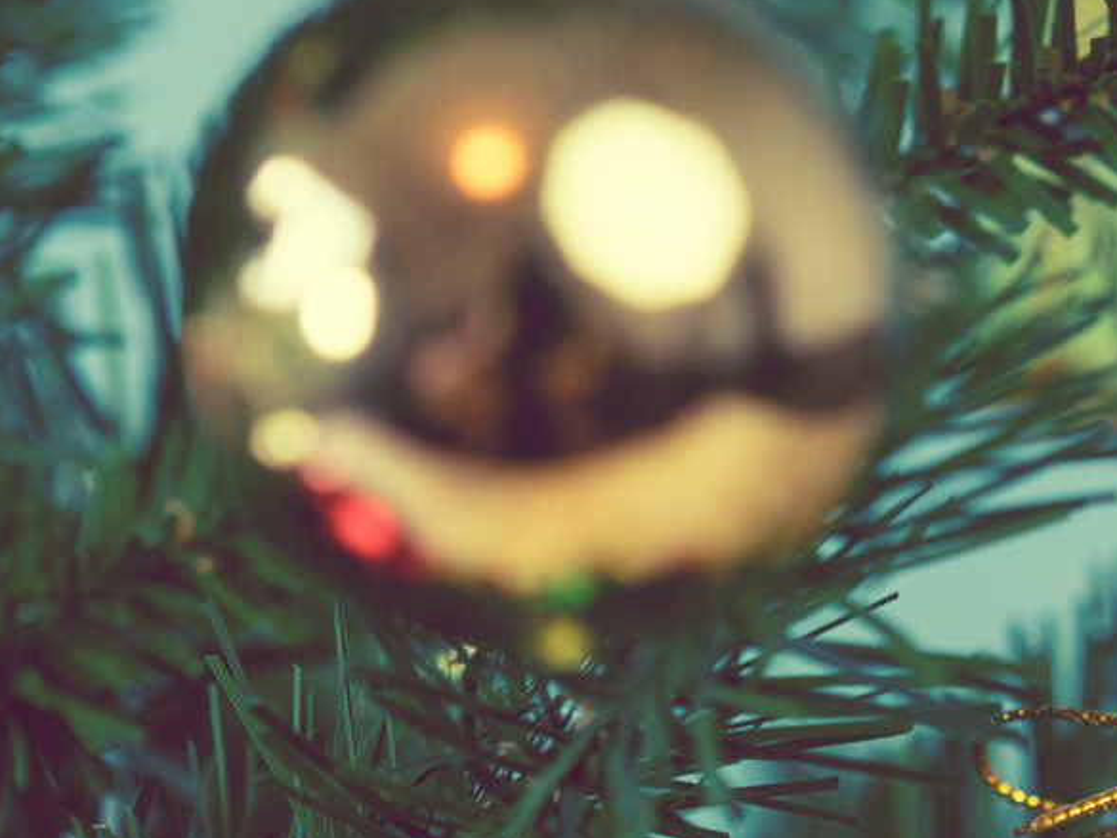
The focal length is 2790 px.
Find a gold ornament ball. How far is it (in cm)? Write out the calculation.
Location: (539, 289)
Edges: (184, 237), (881, 340)
Apparent span = √((881 − 184)² + (340 − 237)²) = 705 px
Physical span ≈ 3.7 cm
Distance from the camera = focal length × physical span / apparent span = 2790 × 3.7 / 705 = 14.6 cm
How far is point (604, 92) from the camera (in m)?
0.147
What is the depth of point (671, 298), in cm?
14.5
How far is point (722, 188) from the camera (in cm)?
14.6
